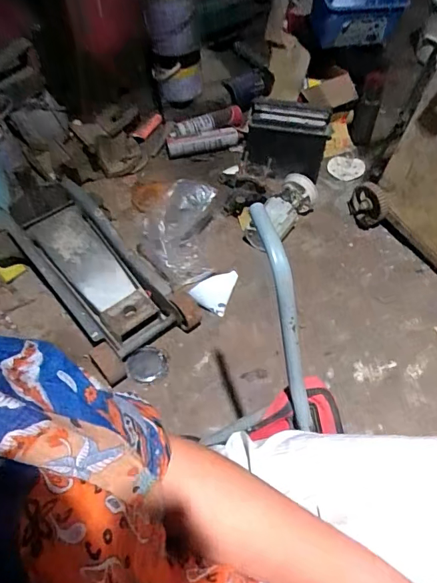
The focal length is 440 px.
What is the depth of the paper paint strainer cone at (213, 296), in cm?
109.8
